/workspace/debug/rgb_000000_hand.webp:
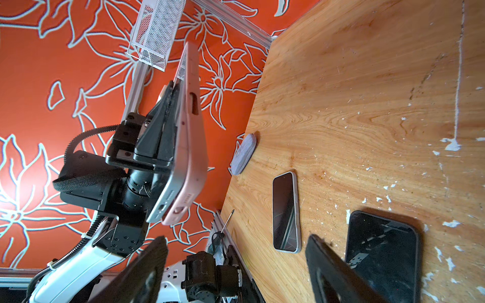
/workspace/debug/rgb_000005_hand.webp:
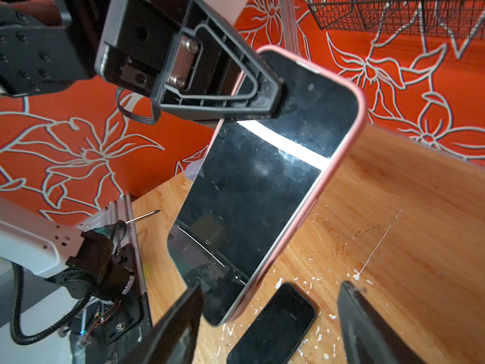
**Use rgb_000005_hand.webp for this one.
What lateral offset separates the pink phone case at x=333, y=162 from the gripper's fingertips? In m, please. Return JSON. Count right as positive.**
{"right_m": 0.029}

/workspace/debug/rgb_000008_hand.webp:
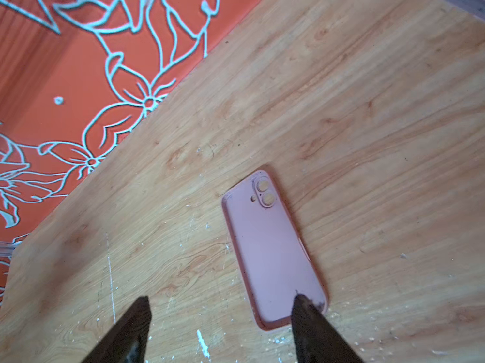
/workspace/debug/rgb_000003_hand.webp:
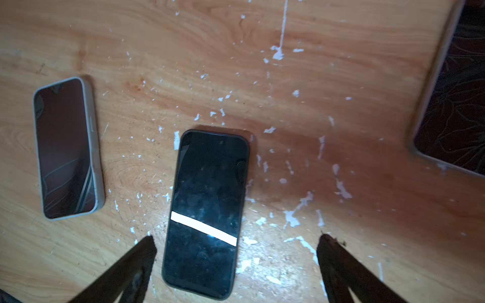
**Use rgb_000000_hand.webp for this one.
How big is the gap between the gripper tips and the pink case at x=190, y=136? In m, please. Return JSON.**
{"answer_m": 0.061}

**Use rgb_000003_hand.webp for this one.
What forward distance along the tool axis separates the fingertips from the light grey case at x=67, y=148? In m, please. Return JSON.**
{"answer_m": 0.117}

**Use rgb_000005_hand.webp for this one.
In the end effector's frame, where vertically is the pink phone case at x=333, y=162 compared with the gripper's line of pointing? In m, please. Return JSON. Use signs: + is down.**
{"down_m": -0.052}

